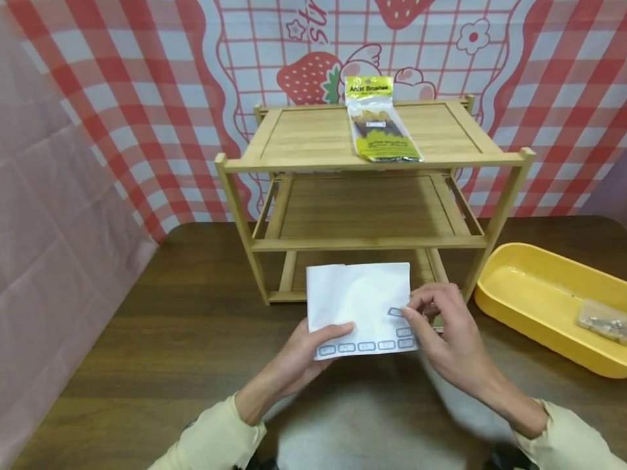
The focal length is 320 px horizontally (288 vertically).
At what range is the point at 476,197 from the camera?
639 mm

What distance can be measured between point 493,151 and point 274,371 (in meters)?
0.37

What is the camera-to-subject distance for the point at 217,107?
54.1cm

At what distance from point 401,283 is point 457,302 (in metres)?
0.07

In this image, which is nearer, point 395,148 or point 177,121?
point 395,148

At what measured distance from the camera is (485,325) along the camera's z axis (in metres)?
0.50

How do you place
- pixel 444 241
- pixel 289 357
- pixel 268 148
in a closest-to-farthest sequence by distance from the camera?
pixel 289 357 → pixel 268 148 → pixel 444 241

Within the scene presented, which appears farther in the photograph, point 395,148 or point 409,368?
point 409,368

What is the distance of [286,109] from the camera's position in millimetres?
516

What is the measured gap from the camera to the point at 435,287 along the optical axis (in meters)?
0.37

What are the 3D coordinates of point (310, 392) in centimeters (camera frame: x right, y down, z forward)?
(-0.3, 24.3, 44.3)

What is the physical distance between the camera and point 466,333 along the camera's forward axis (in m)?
0.32

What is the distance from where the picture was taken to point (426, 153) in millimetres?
359

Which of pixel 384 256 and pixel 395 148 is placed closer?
pixel 395 148

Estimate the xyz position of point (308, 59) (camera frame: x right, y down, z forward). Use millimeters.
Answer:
(-7, -289, 473)

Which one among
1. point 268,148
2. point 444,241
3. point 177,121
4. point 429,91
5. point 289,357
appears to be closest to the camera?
point 289,357

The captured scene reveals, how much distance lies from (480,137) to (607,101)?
33.5 centimetres

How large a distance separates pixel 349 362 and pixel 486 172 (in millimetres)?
479

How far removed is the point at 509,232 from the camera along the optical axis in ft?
2.25

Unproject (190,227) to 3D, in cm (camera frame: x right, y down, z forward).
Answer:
(-28.9, -2.0, 76.8)

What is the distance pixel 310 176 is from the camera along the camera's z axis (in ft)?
2.03

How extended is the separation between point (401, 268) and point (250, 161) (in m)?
0.23

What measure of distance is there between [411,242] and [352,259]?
19.0 centimetres
